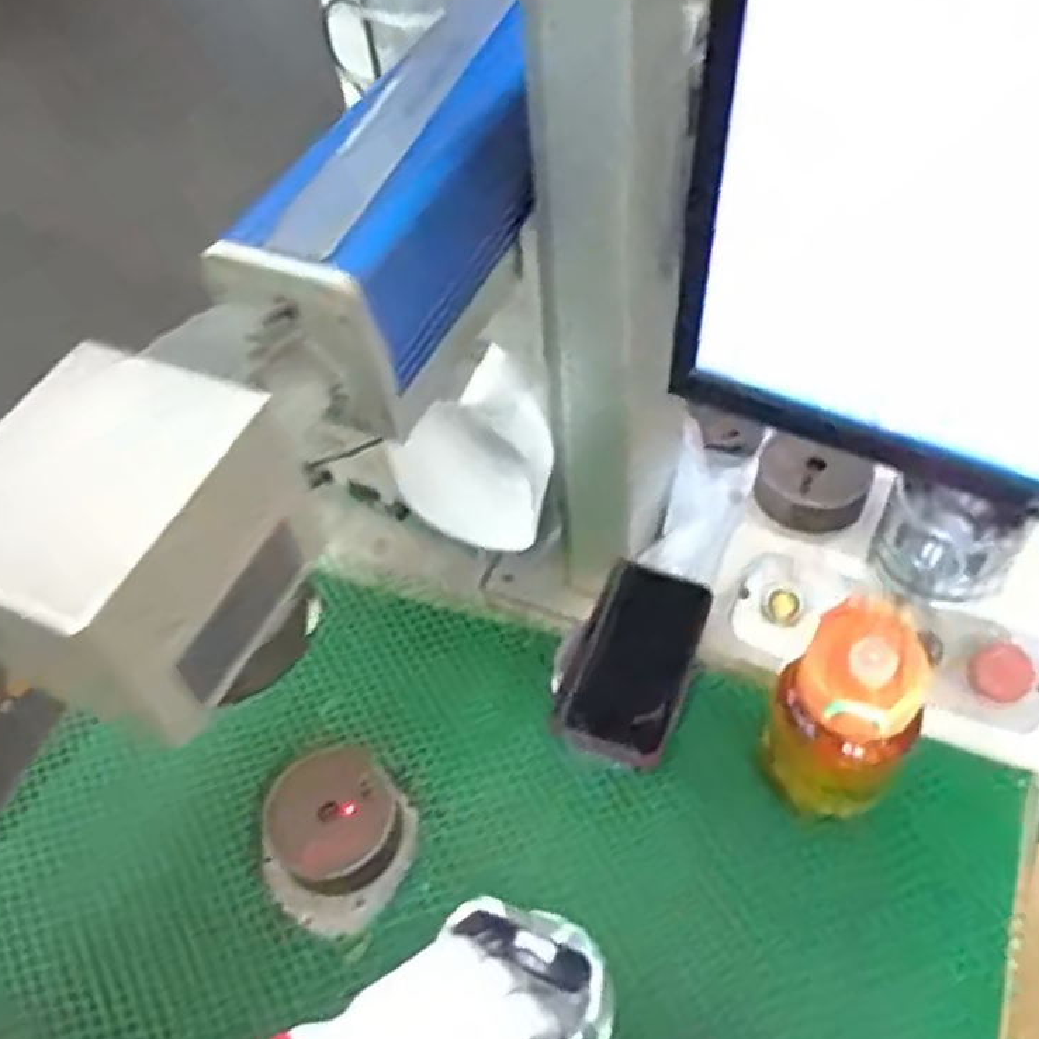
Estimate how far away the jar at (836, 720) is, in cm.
61.1
